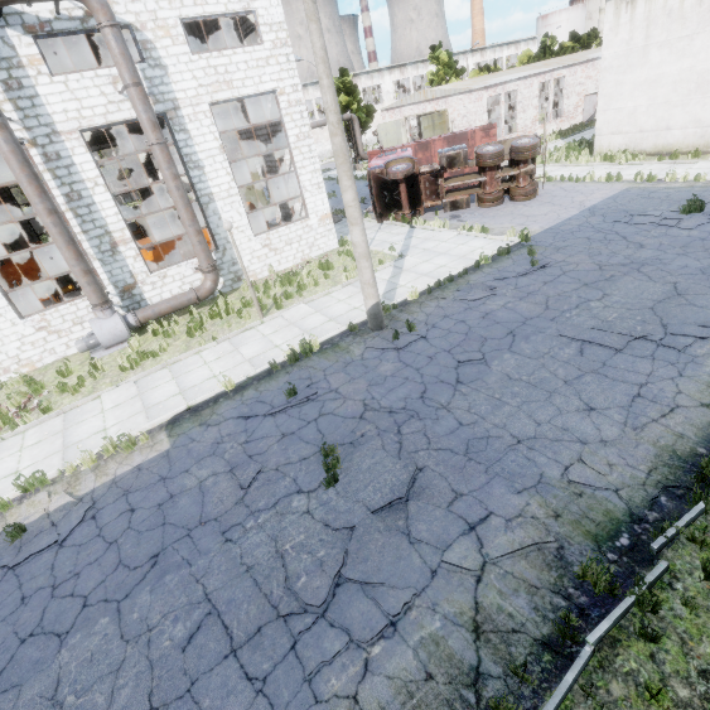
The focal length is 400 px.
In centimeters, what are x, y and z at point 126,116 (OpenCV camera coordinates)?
(-788, -824, 1394)

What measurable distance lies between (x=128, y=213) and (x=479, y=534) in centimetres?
6292

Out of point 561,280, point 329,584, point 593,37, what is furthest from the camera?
point 593,37

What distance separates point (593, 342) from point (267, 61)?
15678mm

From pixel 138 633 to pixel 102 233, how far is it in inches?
538

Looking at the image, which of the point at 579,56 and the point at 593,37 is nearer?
the point at 579,56

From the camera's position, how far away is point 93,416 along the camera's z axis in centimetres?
1118

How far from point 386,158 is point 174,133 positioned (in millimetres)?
10747

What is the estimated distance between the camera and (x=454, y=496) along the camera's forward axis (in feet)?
21.6

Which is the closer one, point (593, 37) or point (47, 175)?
point (47, 175)

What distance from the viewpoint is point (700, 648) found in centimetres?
433

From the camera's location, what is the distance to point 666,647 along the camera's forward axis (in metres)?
4.40

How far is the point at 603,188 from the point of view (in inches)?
751

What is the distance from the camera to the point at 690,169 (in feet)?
61.4

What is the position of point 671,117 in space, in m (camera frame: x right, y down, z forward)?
(16.48, -12.34, 20.77)

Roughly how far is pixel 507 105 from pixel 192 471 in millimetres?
55581

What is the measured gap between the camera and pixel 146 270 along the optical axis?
52.1 ft

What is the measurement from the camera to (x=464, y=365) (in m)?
9.54

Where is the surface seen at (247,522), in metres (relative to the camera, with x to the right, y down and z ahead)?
(-1.85, 2.90, 7.03)

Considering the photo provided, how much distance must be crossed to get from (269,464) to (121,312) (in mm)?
11448

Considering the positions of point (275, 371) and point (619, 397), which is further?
point (275, 371)

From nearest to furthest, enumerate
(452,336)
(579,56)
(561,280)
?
1. (452,336)
2. (561,280)
3. (579,56)

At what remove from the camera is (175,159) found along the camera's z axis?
164ft
